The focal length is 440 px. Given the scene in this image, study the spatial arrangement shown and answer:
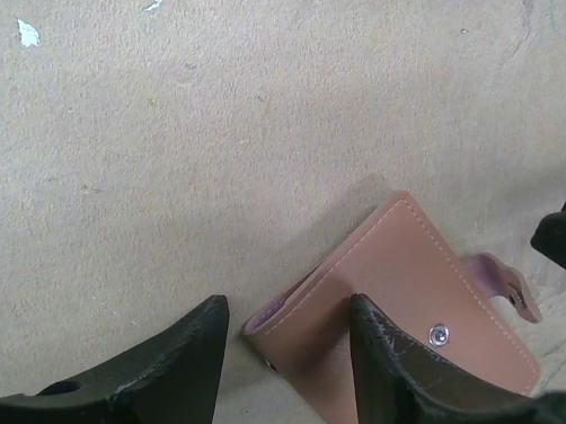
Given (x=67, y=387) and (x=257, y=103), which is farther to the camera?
(x=257, y=103)

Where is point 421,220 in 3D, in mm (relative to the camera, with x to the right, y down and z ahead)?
(49, 3, 153)

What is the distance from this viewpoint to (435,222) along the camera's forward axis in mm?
177

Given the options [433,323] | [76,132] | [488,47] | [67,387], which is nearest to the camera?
[67,387]

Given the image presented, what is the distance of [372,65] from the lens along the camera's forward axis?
0.536 ft

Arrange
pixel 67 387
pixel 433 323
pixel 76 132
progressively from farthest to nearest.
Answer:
pixel 433 323 → pixel 76 132 → pixel 67 387

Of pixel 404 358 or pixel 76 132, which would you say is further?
pixel 76 132

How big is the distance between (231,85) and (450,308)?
0.367 feet

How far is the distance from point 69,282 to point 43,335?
1.8 centimetres

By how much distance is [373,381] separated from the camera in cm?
9.2

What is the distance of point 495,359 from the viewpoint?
0.17 meters

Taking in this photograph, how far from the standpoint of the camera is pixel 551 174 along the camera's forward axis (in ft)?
0.63

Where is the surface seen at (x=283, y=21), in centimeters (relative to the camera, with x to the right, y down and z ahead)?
(0.0, -6.5, 15.2)

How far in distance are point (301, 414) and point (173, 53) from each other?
0.14 meters

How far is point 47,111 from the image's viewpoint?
5.27 inches

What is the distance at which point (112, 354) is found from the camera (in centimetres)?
14.4

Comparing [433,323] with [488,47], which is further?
[488,47]

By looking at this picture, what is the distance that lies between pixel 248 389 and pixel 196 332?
0.06 metres

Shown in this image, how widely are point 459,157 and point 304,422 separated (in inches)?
4.84

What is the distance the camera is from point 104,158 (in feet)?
0.46

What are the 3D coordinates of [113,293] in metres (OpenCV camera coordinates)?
(-0.054, 0.026, 0.143)

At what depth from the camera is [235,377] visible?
157 mm

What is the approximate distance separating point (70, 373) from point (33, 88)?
8.8cm
